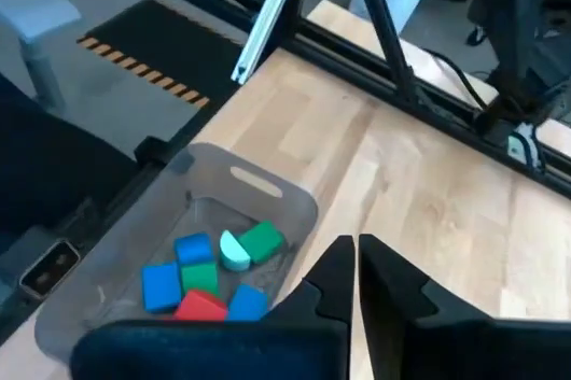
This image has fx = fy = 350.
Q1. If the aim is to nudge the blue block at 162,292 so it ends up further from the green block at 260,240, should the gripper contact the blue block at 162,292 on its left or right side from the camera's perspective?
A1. right

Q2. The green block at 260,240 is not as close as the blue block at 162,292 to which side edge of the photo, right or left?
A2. left

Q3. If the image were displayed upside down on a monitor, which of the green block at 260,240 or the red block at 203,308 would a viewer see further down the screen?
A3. the green block

